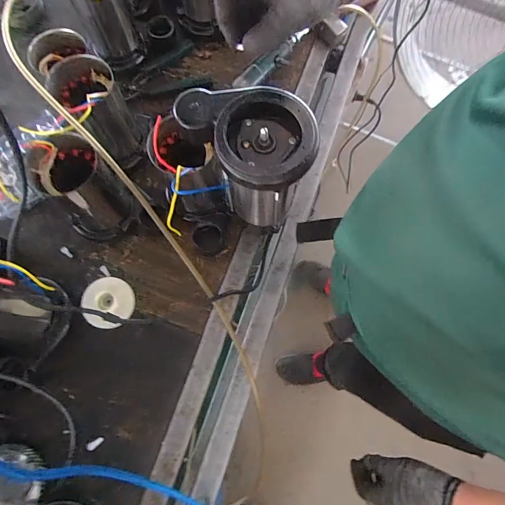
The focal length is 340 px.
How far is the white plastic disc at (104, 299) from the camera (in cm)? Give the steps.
Endpoints: (80, 303), (135, 303)
Actual size ≈ 9.1 cm
Size in pixels = 135 - 80 = 55 px
Distance = focal length × actual size / size in pixels = 340 × 9.1 / 55 = 56.3 cm
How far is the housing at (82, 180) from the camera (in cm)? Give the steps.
Endpoints: (40, 139), (120, 237)
Actual size ≈ 19.5 cm
Size in pixels = √((120 - 40)² + (237 - 139)²) = 127 px
Distance = focal length × actual size / size in pixels = 340 × 19.5 / 127 = 52.2 cm
